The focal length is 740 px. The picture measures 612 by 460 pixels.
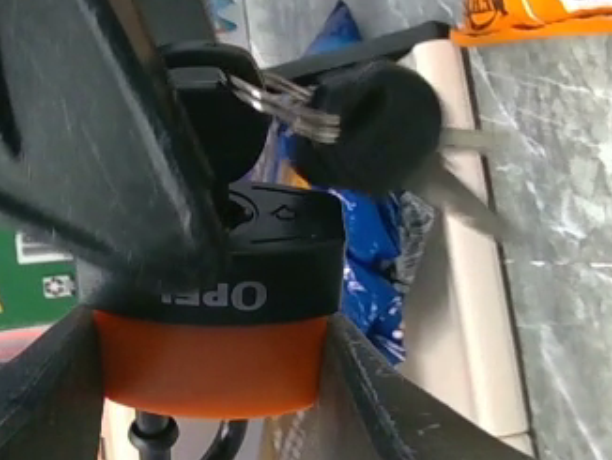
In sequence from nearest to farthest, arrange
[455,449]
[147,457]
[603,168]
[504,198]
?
[455,449] → [147,457] → [603,168] → [504,198]

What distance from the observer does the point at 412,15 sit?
19.23 inches

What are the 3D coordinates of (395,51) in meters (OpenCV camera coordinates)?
(0.053, -0.108, 0.450)

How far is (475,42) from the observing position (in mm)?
413

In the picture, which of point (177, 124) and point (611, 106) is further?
point (611, 106)

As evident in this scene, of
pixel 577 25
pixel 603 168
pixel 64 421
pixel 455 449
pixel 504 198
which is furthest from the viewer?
pixel 504 198

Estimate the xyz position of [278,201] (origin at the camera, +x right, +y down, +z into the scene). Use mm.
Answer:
(-5, -5, 134)

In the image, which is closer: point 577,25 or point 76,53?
point 76,53

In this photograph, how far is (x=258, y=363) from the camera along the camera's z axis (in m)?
0.129

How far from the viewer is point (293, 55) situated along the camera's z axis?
2.106 ft

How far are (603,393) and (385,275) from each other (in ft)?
0.402

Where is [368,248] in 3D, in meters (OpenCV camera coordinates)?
(0.032, 0.010, 0.388)

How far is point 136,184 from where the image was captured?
0.330 feet

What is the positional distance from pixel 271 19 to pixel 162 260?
1.975 ft

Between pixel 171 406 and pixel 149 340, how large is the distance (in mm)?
14

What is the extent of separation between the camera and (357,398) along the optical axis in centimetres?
9.9

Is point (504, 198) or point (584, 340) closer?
point (584, 340)

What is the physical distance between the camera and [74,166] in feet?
0.326

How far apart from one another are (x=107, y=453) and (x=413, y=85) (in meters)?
0.288

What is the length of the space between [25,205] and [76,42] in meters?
0.025

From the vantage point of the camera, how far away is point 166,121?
0.098 m

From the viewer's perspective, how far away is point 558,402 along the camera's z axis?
0.404 meters

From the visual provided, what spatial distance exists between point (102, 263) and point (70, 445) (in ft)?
0.092
